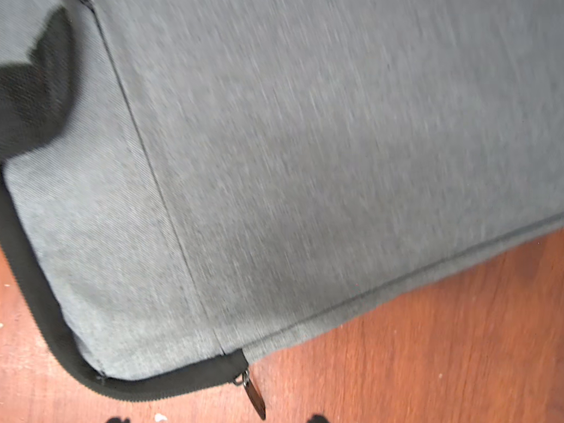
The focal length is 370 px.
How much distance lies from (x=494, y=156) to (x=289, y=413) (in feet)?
0.489

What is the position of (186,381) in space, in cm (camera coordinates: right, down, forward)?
(-4.4, 7.3, 16.0)

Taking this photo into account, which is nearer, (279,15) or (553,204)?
(279,15)

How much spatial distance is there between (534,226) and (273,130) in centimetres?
12.0

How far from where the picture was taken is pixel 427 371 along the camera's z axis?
20.0 cm

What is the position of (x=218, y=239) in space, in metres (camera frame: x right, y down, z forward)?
(-0.028, 0.011, 0.157)

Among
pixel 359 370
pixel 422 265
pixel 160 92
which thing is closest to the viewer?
pixel 160 92

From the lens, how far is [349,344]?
0.195 metres

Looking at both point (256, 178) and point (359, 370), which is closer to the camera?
point (256, 178)

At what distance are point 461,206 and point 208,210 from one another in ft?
0.356

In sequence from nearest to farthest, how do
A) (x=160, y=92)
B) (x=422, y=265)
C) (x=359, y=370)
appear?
1. (x=160, y=92)
2. (x=422, y=265)
3. (x=359, y=370)

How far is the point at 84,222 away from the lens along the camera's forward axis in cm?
15.0

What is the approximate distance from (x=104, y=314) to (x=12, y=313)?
7.0 centimetres

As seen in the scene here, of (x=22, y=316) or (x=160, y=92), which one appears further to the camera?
(x=22, y=316)

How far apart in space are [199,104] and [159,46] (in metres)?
0.028

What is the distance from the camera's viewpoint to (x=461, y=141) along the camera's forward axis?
170 mm

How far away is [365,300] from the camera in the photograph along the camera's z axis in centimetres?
17.0

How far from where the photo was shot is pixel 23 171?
0.150 m

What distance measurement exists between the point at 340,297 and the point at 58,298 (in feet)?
0.428

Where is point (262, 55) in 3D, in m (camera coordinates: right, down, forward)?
(-0.009, -0.060, 0.157)

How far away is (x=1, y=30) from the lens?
146mm

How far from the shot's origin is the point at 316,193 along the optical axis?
162mm

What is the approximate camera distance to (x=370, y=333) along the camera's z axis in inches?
7.70
